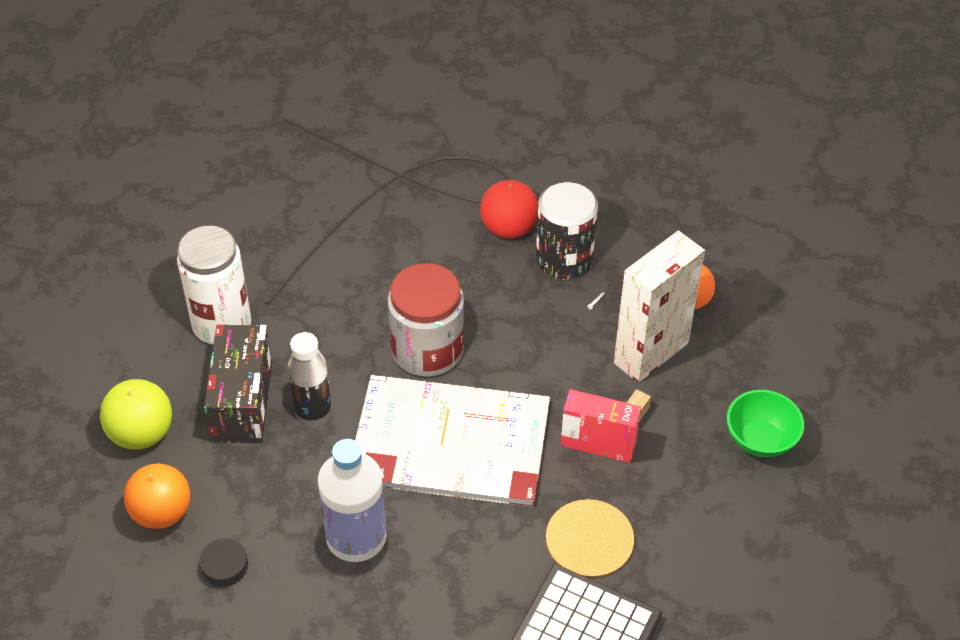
width of the bowl at (765, 423) in scene: 9cm
width of the jar at (426, 319) in scene: 9cm
longest extent of the jar at (426, 319): 14cm
the bowl at (765, 423) distance from lens: 182cm
